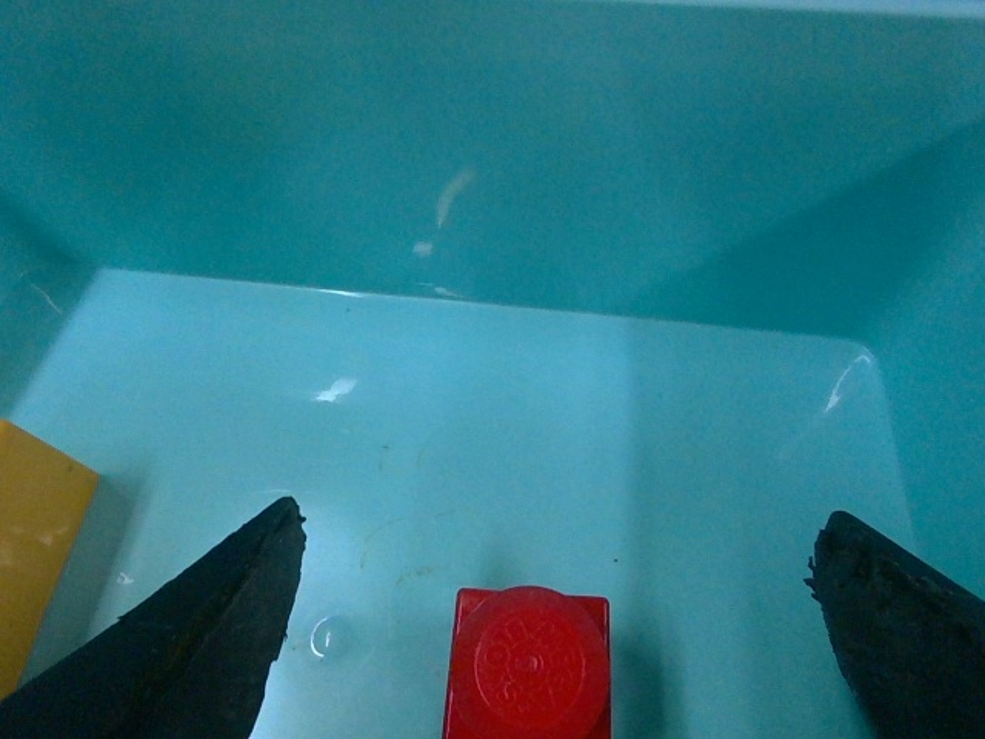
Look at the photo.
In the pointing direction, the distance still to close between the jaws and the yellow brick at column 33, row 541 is 3.5 cm.
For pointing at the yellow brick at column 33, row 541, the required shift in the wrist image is down.
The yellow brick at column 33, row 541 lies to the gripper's left.
